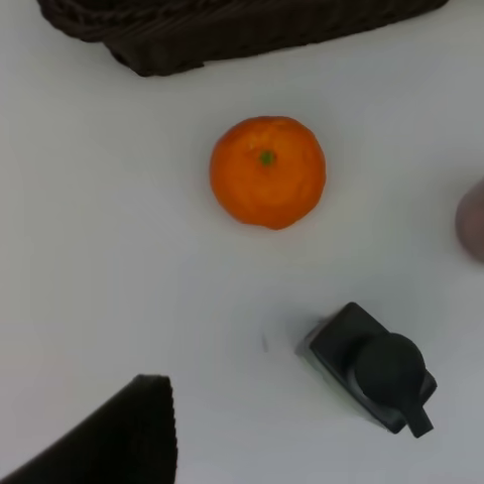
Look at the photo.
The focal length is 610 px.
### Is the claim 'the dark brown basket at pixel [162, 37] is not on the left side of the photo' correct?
no

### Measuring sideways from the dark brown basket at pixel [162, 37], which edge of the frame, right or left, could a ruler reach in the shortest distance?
left

